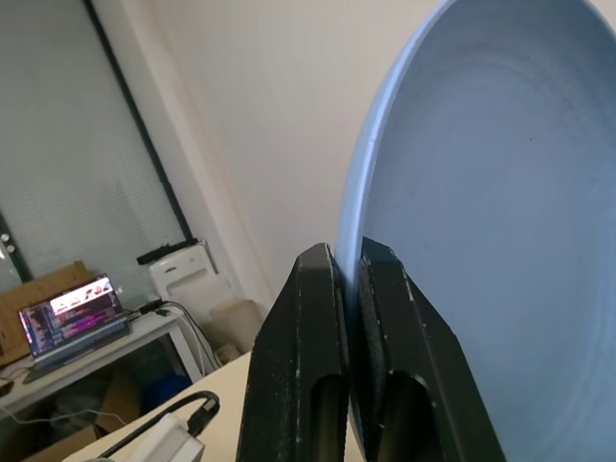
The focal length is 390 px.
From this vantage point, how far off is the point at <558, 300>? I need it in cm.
Depth: 16.1 centimetres.
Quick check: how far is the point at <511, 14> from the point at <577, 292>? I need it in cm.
About 11.6 centimetres, straight-line.
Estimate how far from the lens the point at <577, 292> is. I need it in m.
The depth is 0.168 metres.
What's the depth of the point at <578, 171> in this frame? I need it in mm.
It's about 171 millimetres away.
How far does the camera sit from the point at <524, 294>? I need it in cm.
15.0 centimetres.
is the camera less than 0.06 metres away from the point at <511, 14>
no
